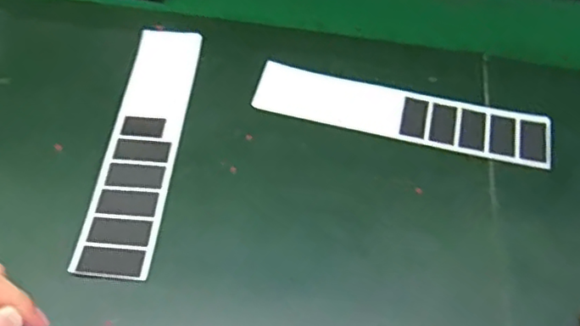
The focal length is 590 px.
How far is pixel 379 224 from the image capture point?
48.1 cm

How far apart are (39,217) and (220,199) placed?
0.470ft

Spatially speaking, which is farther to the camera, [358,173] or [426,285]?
[358,173]

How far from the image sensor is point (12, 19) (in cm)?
62.6

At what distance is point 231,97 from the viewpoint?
1.812 feet

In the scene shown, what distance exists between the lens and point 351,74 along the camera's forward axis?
58.8 centimetres

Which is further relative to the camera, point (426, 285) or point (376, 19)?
point (376, 19)

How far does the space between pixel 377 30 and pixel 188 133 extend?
23.9 centimetres

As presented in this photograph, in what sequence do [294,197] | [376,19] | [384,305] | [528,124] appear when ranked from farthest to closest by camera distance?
[376,19] > [528,124] > [294,197] > [384,305]

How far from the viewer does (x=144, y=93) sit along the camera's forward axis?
55.1 cm

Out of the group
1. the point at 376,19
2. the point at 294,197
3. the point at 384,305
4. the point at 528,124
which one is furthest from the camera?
the point at 376,19

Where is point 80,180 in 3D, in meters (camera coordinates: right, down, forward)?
(-0.174, 0.015, 0.495)

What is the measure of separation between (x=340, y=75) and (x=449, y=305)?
24.9 cm

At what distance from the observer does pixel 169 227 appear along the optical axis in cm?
47.0

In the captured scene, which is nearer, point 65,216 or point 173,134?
point 65,216

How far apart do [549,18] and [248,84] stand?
0.341m

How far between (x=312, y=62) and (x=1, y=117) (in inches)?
11.67

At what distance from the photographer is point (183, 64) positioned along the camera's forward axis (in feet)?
1.894

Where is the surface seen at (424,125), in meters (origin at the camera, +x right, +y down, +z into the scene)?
(0.123, -0.034, 0.542)

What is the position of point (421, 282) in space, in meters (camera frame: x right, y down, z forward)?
(0.101, 0.091, 0.453)

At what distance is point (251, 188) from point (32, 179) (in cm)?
18.3

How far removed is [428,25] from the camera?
2.072 feet

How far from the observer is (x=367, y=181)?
0.505 meters
